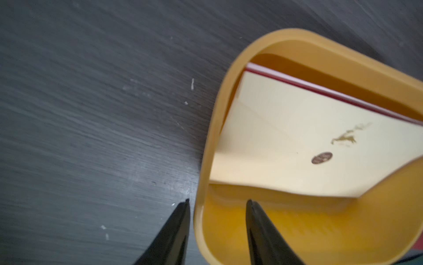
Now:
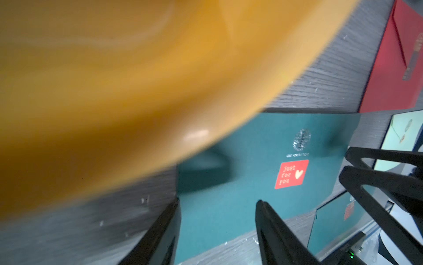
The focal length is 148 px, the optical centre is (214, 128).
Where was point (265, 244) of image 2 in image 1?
on the gripper
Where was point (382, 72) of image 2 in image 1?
out of view
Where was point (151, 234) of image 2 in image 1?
on the gripper
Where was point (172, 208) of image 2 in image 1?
on the gripper
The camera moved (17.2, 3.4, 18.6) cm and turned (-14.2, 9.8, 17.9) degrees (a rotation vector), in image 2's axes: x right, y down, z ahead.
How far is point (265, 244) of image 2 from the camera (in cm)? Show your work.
Match in image 1: it moves with the camera, so can't triangulate
Estimated depth ≈ 8.3 cm
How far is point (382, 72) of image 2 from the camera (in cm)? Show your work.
Match in image 1: out of view, so can't triangulate
Estimated depth ≈ 17.0 cm
